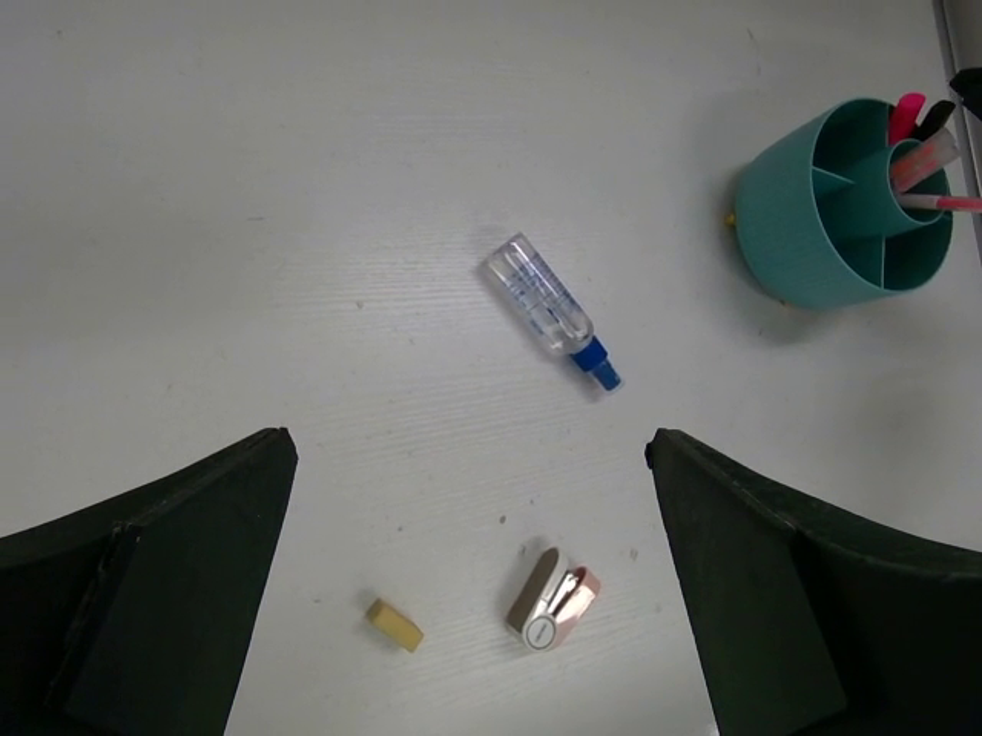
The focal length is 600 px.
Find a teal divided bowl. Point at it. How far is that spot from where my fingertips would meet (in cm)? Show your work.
Where the fingertips would meet: pixel (471, 442), depth ≈ 14.9 cm
Teal divided bowl: pixel (792, 190), depth ≈ 43.3 cm
Ahead = object depth − fingertip depth = 43.3 − 14.9 = 28.4 cm
Right of the fingertips ≈ 22.2 cm
Down from the fingertips ≈ -15.1 cm
Distance = √(ahead² + right² + down²) = √(28.4² + 22.2² + (-15.1)²) = 39.1 cm
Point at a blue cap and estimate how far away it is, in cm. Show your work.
Location: (591, 359)
Edges: (584, 348), (614, 387)
Size in the image = √((614 − 584)² + (387 − 348)²) = 49 px
Physical size ≈ 3.6 cm
Distance from the camera = focal length × physical size / size in the image = 600 × 3.6 / 49 = 44.1 cm
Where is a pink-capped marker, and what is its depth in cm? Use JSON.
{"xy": [909, 108], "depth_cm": 43.0}
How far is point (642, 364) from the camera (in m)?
0.462
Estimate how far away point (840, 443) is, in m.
0.527
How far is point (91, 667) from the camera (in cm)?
7.6
